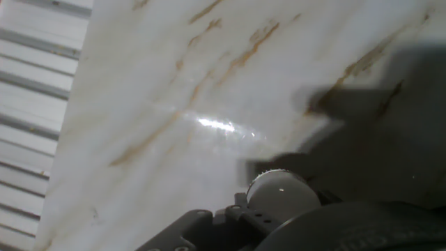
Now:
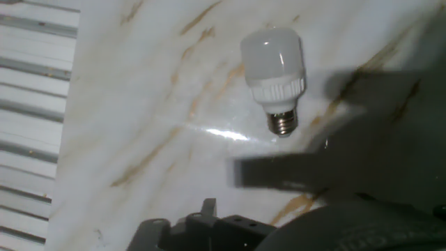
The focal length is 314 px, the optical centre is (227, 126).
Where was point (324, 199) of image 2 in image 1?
[311, 185]
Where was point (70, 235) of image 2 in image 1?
[65, 211]
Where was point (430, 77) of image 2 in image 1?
[414, 78]
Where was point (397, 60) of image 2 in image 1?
[386, 61]
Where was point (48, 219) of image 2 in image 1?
[44, 196]
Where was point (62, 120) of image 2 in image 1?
[67, 98]
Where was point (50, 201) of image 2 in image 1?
[48, 178]
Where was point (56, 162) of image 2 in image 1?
[56, 139]
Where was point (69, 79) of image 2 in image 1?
[78, 58]
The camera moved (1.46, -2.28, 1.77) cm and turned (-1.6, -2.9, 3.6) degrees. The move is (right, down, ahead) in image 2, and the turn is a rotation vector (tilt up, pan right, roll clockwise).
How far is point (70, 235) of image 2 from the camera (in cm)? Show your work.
In image 1: (65, 211)
Lens distortion: small
Corrected for the turn = (65, 211) rotated by (1.6, 2.9, -3.6) degrees = (91, 209)
Parallax in y = 209 − 235 = -26 px
Pixels from centre = 209 − 126 = 83 px
Depth = (focal length × move down − pixels from centre × move ahead) / parallax = (314 × (-2.28) − 83 × 1.77) / (-26) = (-715.92 − 146.91) / (-26) = -862.83 / (-26) = 33.2 cm
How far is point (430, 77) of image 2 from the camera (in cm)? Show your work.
In image 1: (414, 78)
Lens distortion: small
Corrected for the turn = (414, 78) rotated by (1.6, 2.9, -3.6) degrees = (433, 55)
Parallax in y = 55 − 77 = -22 px
Pixels from centre = 55 − 126 = -71 px
Depth = (focal length × move down − pixels from centre × move ahead) / parallax = (314 × (-2.28) − (-71) × 1.77) / (-22) = (-715.92 − (-125.67)) / (-22) = -590.25 / (-22) = 26.8 cm
